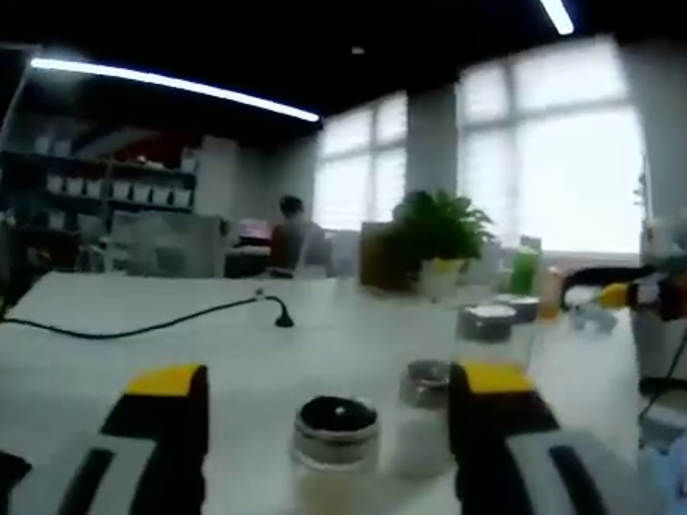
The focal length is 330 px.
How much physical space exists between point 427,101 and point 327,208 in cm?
197.8

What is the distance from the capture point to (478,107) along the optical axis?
2.604 metres

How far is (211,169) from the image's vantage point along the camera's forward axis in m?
4.884

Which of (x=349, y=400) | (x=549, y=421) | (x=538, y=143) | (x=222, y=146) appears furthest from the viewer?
(x=222, y=146)

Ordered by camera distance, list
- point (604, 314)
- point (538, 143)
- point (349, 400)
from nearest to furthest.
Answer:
point (349, 400), point (604, 314), point (538, 143)

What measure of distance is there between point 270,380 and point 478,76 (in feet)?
10.417

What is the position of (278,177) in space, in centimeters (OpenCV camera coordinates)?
(-115.5, -140.5, 553.4)

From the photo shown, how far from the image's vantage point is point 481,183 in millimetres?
2652

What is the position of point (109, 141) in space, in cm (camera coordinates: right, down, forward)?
(-359.2, -167.5, 377.0)

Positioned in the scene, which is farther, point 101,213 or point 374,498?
point 101,213

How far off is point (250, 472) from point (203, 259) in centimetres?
142.3

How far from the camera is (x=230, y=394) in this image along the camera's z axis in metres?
0.315

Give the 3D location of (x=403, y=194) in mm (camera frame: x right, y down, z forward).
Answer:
(642, -656, 3337)

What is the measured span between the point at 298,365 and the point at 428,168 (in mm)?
2975

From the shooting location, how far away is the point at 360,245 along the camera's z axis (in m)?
1.328

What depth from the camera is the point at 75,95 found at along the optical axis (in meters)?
3.125

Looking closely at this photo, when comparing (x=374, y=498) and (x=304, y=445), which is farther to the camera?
(x=374, y=498)

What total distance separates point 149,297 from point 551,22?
10.903 feet

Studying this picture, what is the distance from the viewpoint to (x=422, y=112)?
308.8cm

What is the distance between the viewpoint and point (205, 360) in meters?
0.393

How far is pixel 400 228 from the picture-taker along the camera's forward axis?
1.188 metres

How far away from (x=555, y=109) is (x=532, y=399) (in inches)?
111.58

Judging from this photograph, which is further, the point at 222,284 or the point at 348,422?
the point at 222,284
